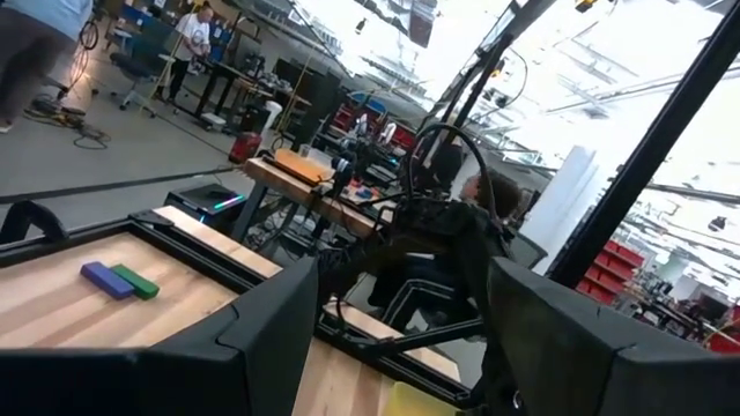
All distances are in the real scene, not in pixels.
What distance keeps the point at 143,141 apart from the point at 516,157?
4.33 metres

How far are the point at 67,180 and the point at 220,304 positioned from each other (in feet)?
8.11

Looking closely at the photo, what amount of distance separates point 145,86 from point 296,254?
3277mm

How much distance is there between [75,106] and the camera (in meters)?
3.46

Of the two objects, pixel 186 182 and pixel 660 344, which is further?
pixel 186 182

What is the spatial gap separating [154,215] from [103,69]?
15.011 feet

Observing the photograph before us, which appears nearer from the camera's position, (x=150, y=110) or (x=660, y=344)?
(x=660, y=344)

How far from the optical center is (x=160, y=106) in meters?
4.87

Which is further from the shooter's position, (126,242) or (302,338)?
(126,242)

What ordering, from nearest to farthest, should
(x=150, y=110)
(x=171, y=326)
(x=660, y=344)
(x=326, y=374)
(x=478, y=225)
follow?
(x=660, y=344) < (x=478, y=225) < (x=171, y=326) < (x=326, y=374) < (x=150, y=110)

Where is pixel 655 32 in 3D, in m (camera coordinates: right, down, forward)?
(2.207, -1.392, 2.891)

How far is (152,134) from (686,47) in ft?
16.09

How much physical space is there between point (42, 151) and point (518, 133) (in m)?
4.79

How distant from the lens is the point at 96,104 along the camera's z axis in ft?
13.00

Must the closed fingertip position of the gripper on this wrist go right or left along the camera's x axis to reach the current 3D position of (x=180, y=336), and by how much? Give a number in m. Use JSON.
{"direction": "left", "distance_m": 0.042}

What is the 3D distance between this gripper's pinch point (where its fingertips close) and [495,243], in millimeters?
305

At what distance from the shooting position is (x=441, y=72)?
4892 millimetres

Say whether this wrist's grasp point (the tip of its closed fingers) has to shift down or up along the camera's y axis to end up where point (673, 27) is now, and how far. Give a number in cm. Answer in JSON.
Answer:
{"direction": "up", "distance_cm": 137.5}

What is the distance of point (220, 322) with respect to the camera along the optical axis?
0.218ft

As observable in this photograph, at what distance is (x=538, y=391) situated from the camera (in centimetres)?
8.1

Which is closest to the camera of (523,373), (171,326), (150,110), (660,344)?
(660,344)

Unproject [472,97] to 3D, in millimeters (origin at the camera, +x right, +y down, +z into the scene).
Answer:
(443, -503, 1656)

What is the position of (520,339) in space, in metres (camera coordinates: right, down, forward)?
(0.035, 0.030, 0.087)

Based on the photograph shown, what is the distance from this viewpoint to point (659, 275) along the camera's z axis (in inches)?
174.64

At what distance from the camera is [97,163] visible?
280.5cm

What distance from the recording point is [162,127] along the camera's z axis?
14.359 ft

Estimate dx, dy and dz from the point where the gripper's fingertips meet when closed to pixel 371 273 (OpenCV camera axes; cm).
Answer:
(-1.1, 7.8, 47.8)
